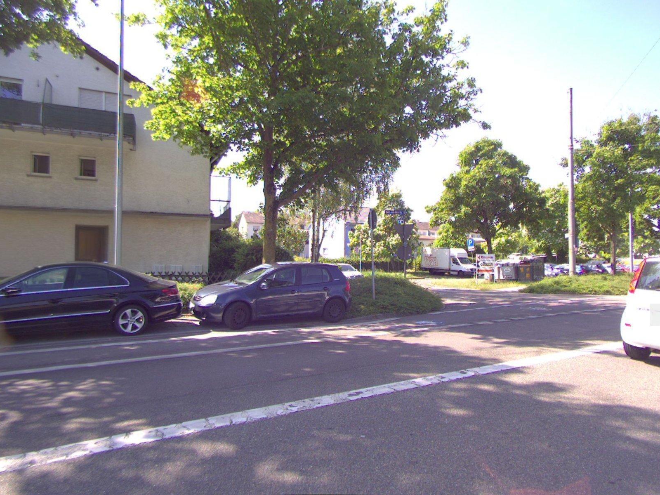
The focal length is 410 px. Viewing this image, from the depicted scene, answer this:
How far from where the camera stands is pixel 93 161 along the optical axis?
16.6m

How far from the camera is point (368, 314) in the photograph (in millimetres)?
11365

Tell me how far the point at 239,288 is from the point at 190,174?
10503 mm

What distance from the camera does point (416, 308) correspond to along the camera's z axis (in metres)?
12.6

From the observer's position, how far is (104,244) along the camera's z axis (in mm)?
16727

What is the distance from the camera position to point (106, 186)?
16.8 metres

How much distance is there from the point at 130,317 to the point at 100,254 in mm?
10009

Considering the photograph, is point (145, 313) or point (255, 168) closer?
point (145, 313)

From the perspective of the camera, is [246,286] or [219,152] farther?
[219,152]

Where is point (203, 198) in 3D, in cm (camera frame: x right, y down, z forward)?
(-571, -212, 1831)

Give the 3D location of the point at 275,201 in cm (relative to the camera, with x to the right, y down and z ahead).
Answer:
(-175, -142, 1311)

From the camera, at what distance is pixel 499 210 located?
31372 mm

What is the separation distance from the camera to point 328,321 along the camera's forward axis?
400 inches

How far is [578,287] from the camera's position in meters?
20.6

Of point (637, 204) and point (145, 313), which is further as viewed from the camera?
point (637, 204)

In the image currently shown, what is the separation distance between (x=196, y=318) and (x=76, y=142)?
11.1m

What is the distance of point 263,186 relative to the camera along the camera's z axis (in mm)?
13038

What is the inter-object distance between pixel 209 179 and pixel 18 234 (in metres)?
7.90

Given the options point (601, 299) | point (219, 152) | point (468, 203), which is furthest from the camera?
point (468, 203)

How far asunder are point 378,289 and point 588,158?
1682cm

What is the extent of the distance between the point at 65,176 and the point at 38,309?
35.7 feet

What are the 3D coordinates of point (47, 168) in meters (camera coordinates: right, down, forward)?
(-11.18, -3.01, 15.97)

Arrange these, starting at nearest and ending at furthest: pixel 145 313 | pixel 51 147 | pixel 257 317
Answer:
pixel 145 313 → pixel 257 317 → pixel 51 147
